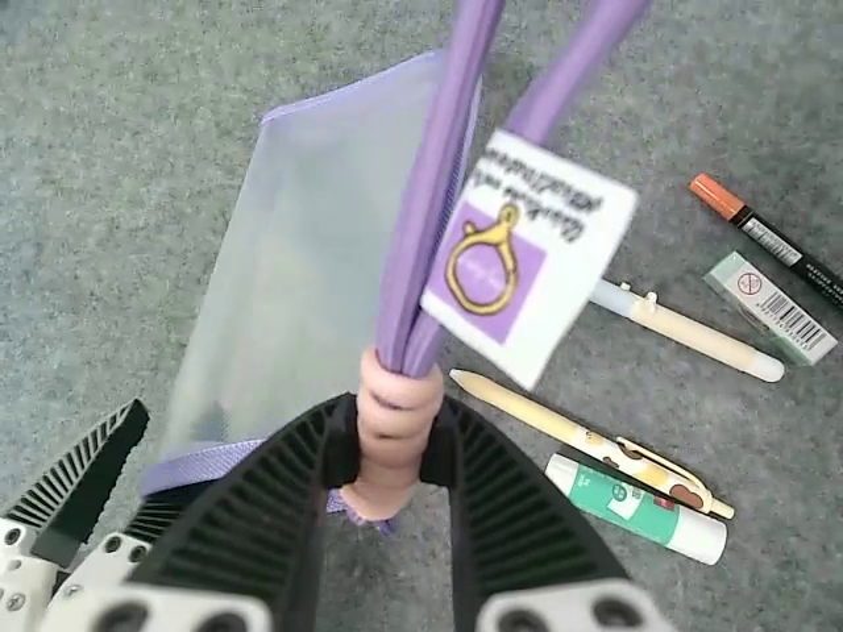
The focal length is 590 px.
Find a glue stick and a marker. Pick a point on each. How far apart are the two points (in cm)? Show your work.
Glue stick: pixel (632, 500), depth: about 27.0 cm
Marker: pixel (765, 237), depth: about 28.4 cm
Difference in the image plane: about 13.9 cm
Depth difference = 28.4 - 27.0 = 1.4 cm
Total distance = sqrt(difference in the image plane^2 + depth difference^2) = sqrt(13.9^2 + 1.4^2) = 14.0 cm
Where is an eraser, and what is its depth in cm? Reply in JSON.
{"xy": [771, 310], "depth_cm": 26.9}
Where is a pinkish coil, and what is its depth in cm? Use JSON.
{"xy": [397, 454], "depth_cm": 11.8}
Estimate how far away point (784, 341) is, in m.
0.27
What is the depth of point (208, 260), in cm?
34.5
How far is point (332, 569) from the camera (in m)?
0.31
